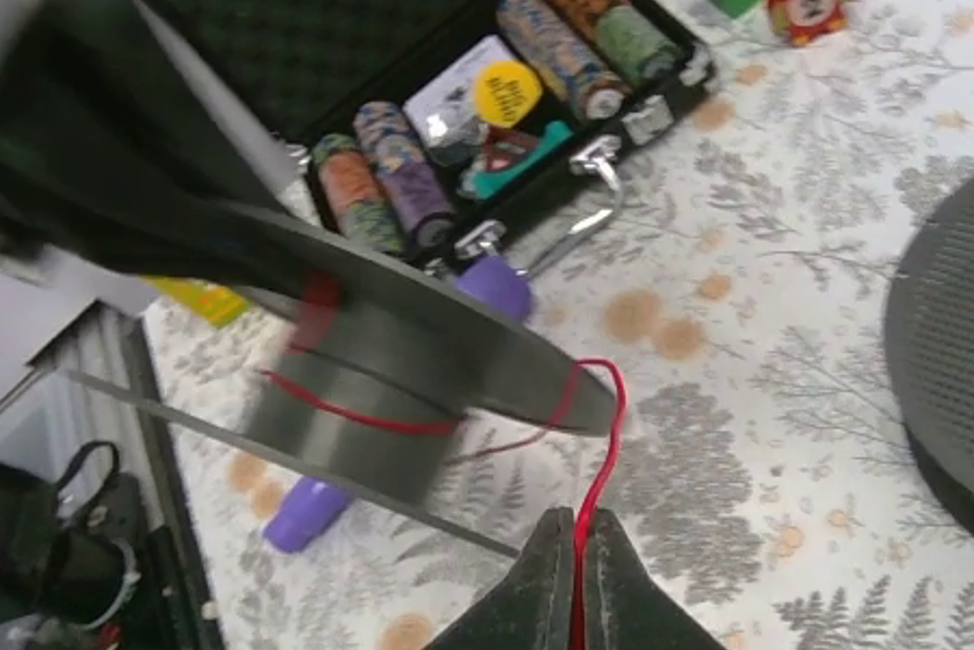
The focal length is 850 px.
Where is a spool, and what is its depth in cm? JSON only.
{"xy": [568, 66], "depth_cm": 59.0}
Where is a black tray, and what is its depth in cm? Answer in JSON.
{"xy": [325, 1], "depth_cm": 65.6}
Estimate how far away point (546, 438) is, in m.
0.51
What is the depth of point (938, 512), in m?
0.40
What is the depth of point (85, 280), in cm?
78.7
